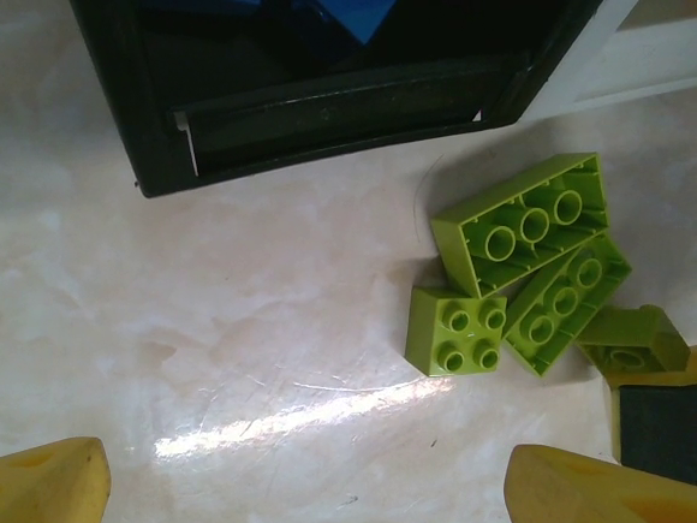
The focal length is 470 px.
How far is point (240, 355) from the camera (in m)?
0.18
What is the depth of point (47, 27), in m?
0.14
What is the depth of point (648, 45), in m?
0.15
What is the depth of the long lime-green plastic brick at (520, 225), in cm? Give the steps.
Real size ≈ 6.7 cm
Edge pixels: (444, 264), (602, 185)
Apparent size = √((602 - 444)² + (264 - 185)²) = 177 px
Distance from the camera = focal length · real size / apparent size = 470 · 6.7 / 177 = 17.8 cm
